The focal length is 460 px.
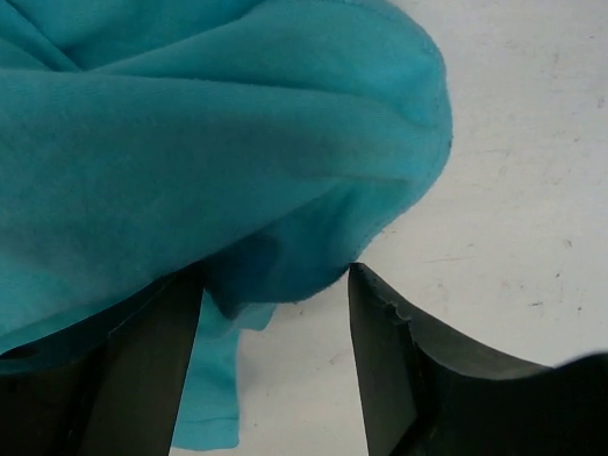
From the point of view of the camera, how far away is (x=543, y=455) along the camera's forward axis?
46 mm

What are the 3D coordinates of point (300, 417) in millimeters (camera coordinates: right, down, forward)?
(-2, 98, 236)

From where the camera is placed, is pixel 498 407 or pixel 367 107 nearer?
pixel 498 407

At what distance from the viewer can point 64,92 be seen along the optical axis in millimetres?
98

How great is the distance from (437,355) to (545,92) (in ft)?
0.40

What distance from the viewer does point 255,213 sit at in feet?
0.41

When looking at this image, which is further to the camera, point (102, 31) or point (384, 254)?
point (384, 254)

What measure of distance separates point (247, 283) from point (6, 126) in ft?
0.27

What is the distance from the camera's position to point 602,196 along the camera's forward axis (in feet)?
0.63

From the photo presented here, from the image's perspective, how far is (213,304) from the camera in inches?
6.50

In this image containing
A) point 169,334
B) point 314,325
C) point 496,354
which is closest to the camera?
point 496,354

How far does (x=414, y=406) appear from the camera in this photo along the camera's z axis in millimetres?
78

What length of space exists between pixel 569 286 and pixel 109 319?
213 mm

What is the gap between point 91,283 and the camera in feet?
0.41

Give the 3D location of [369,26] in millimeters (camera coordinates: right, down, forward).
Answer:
(16, -51, 114)

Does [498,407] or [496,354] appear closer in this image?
[498,407]

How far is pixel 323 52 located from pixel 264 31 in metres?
0.01

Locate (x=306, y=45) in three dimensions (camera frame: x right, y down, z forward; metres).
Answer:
(0.001, -0.044, 0.110)

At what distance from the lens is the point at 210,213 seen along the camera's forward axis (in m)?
0.12

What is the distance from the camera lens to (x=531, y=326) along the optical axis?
23.5 centimetres

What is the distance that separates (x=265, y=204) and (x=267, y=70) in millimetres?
34

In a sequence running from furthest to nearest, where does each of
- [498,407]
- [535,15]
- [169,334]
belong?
[535,15]
[169,334]
[498,407]

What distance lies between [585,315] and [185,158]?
22.8 cm
